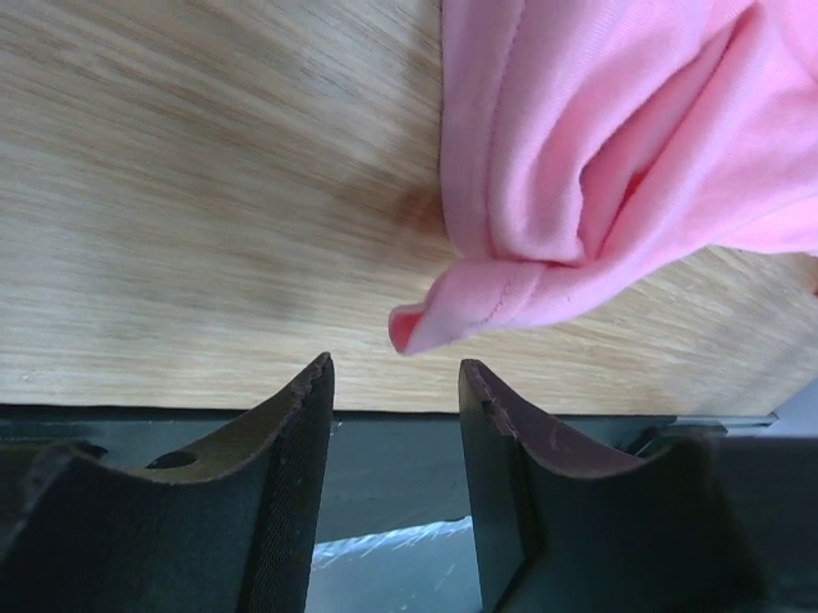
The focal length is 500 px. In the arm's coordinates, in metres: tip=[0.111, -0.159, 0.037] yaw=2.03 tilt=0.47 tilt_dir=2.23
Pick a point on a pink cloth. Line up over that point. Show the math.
Pink cloth: pixel (626, 134)
Spot straight below the gripper: (359, 307)
Offset right in the image ~ 0.074 m
Offset up in the image ~ 0.056 m
Image right, in the arm's axes = (cos(yaw), sin(yaw)) = (cos(2.03), sin(2.03)) = (-0.443, 0.896)
Image up, in the arm's axes = (-sin(yaw), cos(yaw)) = (-0.896, -0.443)
Move = offset right * image right + offset up * image up = 0.074 * (-0.443, 0.896) + 0.056 * (-0.896, -0.443) = (-0.083, 0.041) m
New position = tip + move = (0.111, -0.159) + (-0.083, 0.041) = (0.028, -0.118) m
Length of the move = sqrt((-0.083)**2 + 0.041**2) = 0.093 m
Lined up to begin with (within 0.02 m)? 0.093 >= 0.02, so no
